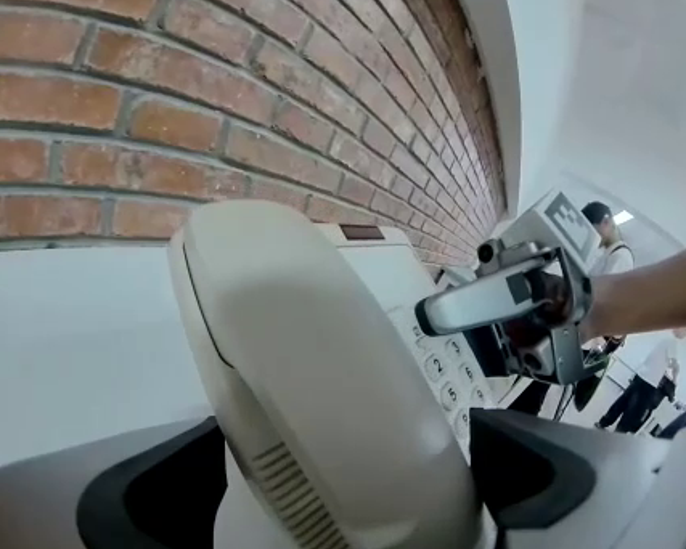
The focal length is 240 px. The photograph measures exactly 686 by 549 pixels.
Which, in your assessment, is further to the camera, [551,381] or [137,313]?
[137,313]

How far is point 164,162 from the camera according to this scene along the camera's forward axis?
0.241 metres

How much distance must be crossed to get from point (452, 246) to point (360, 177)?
1.006 meters

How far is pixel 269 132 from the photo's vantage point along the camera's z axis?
0.319 meters

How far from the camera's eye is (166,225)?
277mm

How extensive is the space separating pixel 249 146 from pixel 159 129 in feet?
0.394

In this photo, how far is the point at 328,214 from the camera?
0.493 metres

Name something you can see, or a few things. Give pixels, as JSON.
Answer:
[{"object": "handset", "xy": [310, 421]}]

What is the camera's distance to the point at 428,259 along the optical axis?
3.643 ft

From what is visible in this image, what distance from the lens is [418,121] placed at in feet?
1.771

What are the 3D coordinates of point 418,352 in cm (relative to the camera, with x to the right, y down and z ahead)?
(4.2, 4.3, 12.6)

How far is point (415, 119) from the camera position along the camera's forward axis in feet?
1.738

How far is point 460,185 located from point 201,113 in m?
0.978

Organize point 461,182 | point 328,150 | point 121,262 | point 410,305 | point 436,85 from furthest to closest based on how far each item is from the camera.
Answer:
point 461,182 → point 436,85 → point 328,150 → point 121,262 → point 410,305

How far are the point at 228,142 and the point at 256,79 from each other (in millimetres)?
90

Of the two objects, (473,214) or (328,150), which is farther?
(473,214)

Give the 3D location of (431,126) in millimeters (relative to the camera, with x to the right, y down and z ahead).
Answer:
(235, -405, 589)

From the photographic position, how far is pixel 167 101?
209mm
